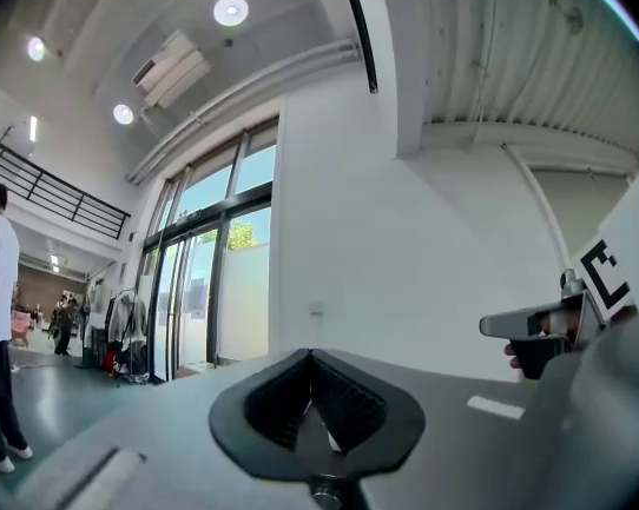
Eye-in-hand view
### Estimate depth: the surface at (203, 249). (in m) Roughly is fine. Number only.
2.2

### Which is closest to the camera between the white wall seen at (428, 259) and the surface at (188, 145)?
white wall seen at (428, 259)

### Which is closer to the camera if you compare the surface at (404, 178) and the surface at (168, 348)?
surface at (404, 178)

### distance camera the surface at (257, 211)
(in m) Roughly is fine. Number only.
2.1

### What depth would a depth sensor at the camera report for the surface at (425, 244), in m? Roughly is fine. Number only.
1.1

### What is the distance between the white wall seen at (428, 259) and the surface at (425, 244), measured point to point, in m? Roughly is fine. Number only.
0.1

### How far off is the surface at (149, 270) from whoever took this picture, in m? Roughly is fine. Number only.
2.6

